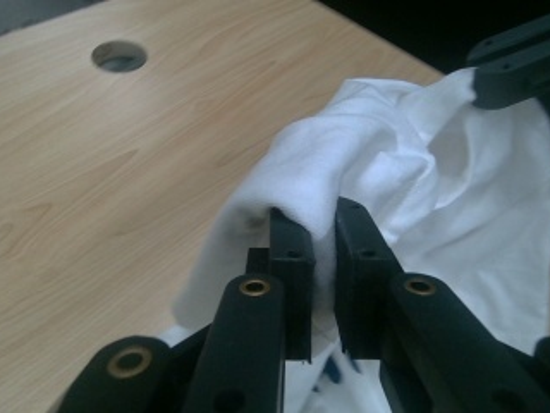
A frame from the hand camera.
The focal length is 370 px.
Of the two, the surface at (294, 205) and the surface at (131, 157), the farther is the surface at (131, 157).
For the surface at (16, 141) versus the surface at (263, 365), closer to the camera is the surface at (263, 365).
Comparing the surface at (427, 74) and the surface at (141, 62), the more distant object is the surface at (427, 74).
